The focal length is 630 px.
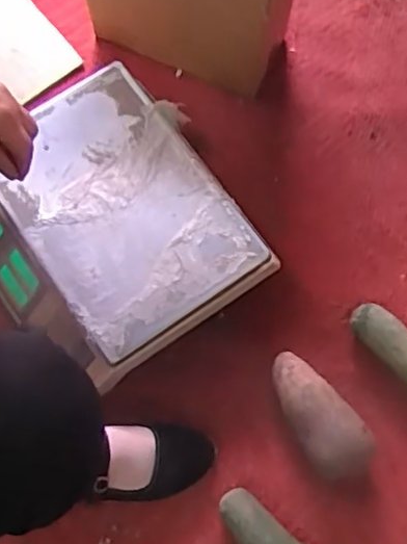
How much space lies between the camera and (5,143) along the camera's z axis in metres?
0.545

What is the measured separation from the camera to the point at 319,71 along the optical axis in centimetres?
99.2

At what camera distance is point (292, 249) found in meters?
0.911

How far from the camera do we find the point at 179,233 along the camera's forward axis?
785mm

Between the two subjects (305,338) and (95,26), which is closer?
(305,338)

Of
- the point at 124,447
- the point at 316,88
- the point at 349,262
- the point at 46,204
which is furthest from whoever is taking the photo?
the point at 316,88

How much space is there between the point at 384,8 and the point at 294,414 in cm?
69.0

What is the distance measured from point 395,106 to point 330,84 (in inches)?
4.06

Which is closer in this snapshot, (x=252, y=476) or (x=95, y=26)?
(x=252, y=476)

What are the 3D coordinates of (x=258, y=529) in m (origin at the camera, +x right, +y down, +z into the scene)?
(0.063, 0.300, 0.721)

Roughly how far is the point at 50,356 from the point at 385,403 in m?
0.528

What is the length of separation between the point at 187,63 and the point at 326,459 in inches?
23.79

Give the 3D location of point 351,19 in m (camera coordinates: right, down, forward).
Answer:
(0.240, -0.407, 1.043)

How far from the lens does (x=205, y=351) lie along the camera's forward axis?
850 millimetres

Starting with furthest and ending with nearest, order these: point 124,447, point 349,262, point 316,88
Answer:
point 316,88 > point 349,262 > point 124,447

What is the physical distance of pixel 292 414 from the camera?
763 millimetres

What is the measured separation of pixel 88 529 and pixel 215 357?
0.267 m

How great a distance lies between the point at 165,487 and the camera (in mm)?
753

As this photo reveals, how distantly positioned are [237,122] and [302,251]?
22.5 cm

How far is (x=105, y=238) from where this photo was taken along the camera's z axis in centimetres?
78.2

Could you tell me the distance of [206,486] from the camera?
790 millimetres

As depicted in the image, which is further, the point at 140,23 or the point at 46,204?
the point at 140,23

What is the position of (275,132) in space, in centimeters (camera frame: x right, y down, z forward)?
(10.9, -20.9, 96.7)
